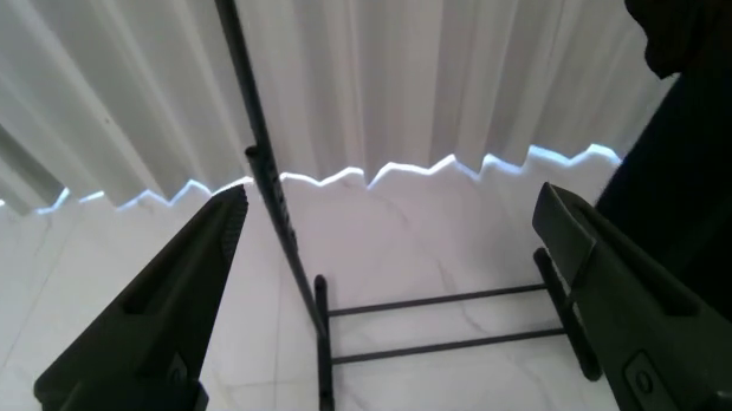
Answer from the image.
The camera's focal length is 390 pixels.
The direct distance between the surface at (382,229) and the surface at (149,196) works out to 0.86m.
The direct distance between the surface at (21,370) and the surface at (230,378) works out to 0.56m.
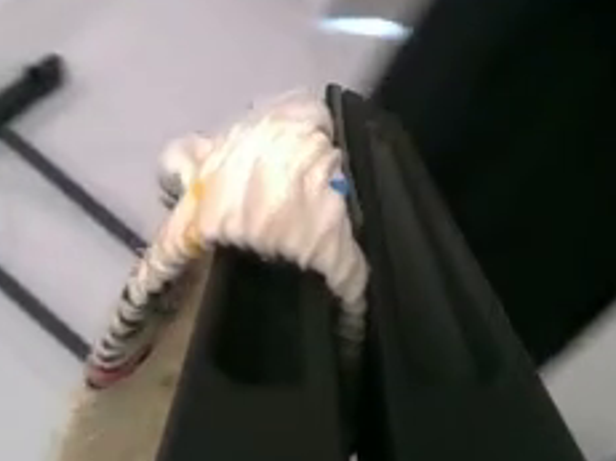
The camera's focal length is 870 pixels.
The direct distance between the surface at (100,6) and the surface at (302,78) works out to 0.30m.
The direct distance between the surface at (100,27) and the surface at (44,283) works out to 0.38m.
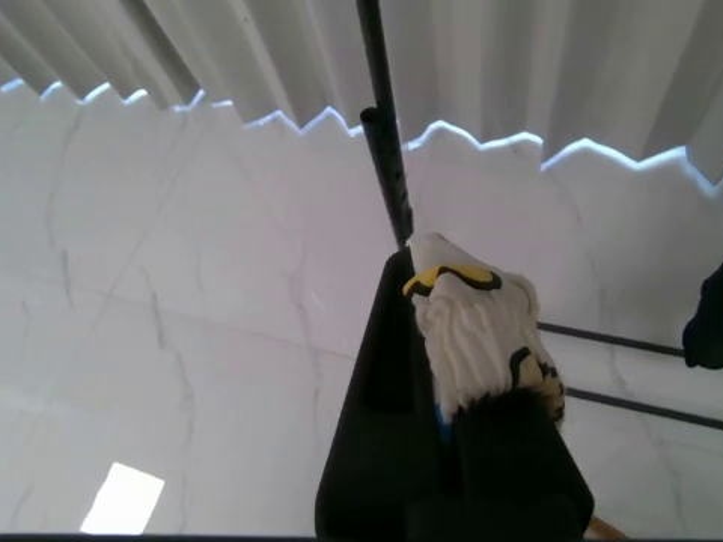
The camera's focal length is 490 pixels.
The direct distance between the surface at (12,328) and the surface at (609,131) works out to 1.64m.
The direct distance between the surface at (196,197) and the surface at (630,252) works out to 1.19m.
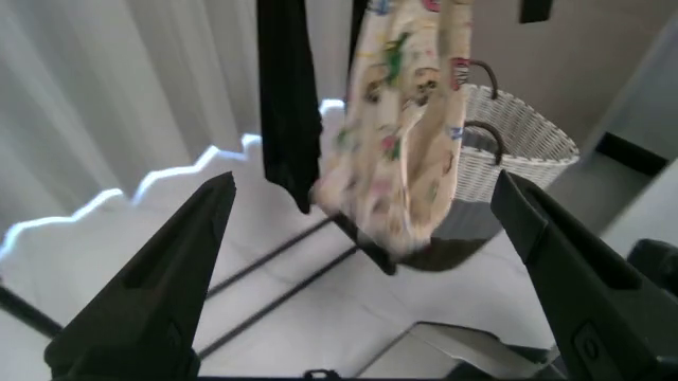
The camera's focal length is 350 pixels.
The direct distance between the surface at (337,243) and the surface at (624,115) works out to 1.26m.
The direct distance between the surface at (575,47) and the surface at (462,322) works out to 1.04m.
